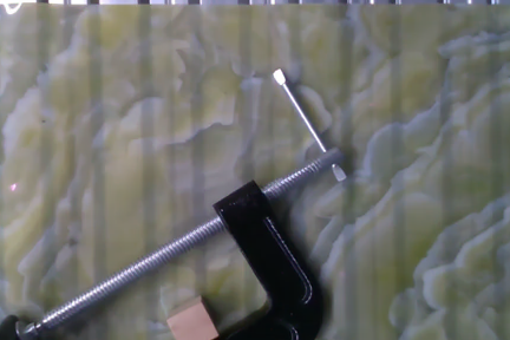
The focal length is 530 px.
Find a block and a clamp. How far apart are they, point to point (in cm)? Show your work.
Block: pixel (191, 325), depth ≈ 38.4 cm
Clamp: pixel (276, 259), depth ≈ 39.1 cm
Offset in the image plane ≈ 7.8 cm
Depth offset = 39.1 - 38.4 = 0.7 cm
Total distance = sqrt(offset in the image plane^2 + depth offset^2) = sqrt(7.8^2 + 0.7^2) = 7.8 cm
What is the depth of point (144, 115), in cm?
40.5
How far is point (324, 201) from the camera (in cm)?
40.7
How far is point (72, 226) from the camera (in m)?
0.404
